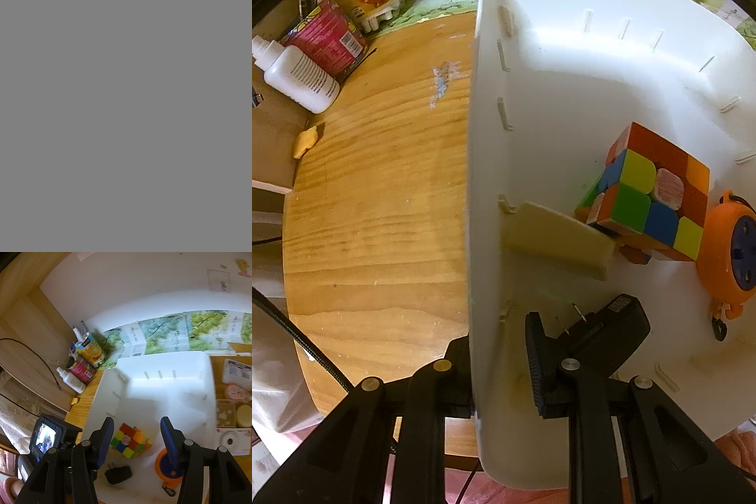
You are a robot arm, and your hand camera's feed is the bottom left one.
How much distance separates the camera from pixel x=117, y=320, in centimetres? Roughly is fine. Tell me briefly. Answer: Approximately 38 cm.
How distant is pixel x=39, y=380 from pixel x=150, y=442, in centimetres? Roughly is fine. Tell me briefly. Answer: It's about 37 cm.
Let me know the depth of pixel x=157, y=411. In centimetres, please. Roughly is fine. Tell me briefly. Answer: Depth: 26 cm.
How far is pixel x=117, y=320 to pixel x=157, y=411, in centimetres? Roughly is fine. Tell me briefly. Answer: ~32 cm
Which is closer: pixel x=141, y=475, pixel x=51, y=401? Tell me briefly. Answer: Pixel x=141, y=475 sits closer.
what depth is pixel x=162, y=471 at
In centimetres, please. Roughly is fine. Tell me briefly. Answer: About 15 cm from the camera.
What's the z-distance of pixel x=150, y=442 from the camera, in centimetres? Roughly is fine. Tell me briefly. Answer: Looks like 22 cm.
